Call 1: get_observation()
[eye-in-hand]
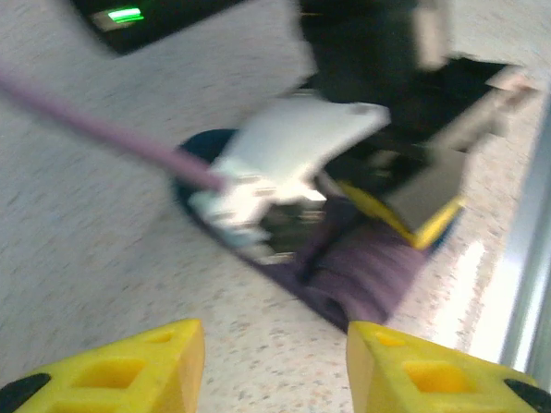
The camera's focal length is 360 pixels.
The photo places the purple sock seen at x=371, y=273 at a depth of 192mm.
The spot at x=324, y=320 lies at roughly 222mm from the camera.
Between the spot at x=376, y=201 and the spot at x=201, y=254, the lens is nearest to the spot at x=376, y=201.
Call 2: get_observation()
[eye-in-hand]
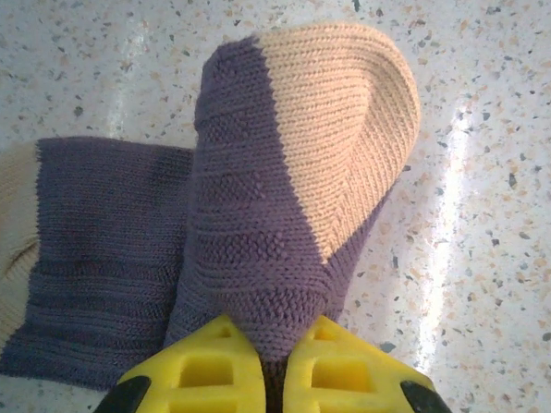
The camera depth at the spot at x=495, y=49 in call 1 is 309mm.
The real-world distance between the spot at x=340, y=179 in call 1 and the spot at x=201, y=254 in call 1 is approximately 106mm.
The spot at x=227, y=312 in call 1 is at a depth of 223mm.
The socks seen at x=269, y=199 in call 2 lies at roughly 72mm from the camera.
